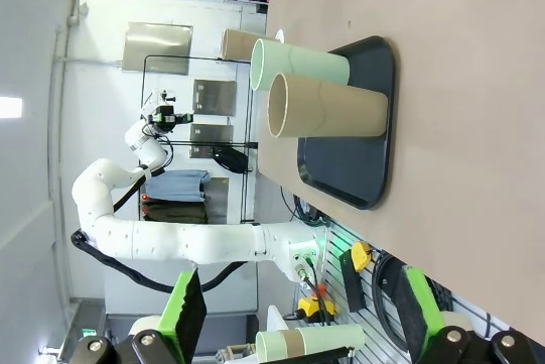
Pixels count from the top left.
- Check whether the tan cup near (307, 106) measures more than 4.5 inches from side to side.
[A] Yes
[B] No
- [B]
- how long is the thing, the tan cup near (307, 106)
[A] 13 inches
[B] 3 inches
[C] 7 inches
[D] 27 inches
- [C]
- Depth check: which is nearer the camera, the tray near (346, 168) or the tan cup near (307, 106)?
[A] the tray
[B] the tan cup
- [B]
